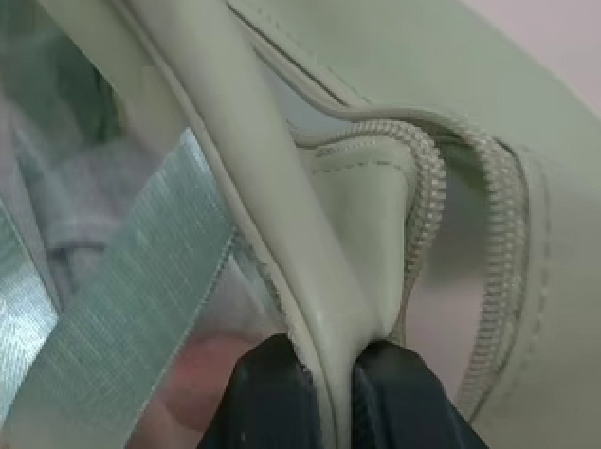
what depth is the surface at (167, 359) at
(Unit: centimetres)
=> 11.6
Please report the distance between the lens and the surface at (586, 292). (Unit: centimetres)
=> 11.1
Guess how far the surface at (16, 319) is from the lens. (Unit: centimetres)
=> 15.1
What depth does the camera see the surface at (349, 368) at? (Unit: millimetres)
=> 82
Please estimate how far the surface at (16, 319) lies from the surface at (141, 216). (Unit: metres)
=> 0.061
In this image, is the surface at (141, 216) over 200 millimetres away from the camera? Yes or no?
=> No
